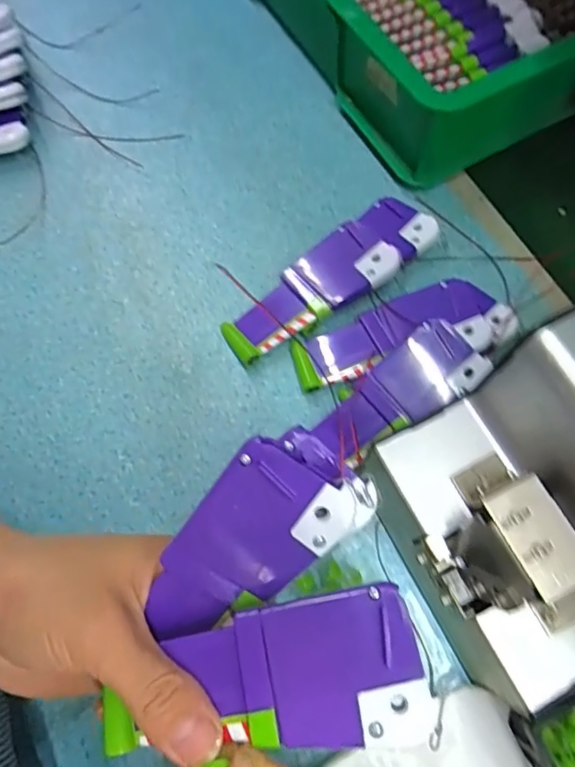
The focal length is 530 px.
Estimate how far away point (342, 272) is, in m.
0.340
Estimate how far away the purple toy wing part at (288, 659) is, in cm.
18.9
